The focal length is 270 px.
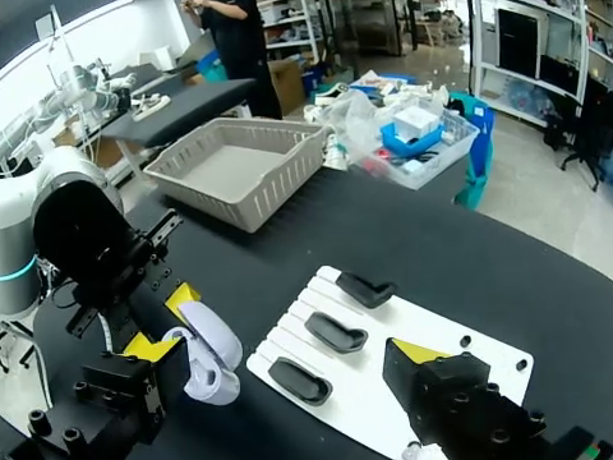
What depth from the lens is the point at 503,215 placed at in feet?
4.321

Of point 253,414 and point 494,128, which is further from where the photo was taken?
point 494,128

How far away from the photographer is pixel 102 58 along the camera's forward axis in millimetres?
2503

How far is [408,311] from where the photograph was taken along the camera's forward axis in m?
0.280

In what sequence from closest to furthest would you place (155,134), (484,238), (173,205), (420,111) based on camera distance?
(484,238)
(173,205)
(420,111)
(155,134)

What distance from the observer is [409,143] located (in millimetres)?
668

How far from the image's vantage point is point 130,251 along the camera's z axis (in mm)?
169

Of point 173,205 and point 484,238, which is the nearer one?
point 484,238

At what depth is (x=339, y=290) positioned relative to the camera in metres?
0.316

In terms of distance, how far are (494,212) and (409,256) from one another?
1.426 metres

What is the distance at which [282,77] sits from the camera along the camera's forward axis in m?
2.504

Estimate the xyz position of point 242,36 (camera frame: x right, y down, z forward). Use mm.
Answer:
(-388, -1266, 1384)

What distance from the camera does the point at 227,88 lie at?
126.2 cm

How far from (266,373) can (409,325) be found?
16.5 centimetres

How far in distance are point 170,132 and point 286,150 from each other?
803mm

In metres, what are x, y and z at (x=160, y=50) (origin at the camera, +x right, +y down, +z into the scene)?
(-2.277, -2.964, 3.168)

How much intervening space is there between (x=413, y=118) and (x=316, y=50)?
298.1 centimetres

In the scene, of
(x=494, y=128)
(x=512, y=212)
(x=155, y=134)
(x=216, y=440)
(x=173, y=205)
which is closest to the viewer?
(x=216, y=440)

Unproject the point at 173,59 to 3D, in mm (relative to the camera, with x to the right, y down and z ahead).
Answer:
(-2103, -2840, 3363)

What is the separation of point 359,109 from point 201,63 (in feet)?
8.638

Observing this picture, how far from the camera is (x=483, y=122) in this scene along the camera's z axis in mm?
941

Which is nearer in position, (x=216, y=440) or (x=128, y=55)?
(x=216, y=440)

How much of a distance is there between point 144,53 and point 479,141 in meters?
4.621
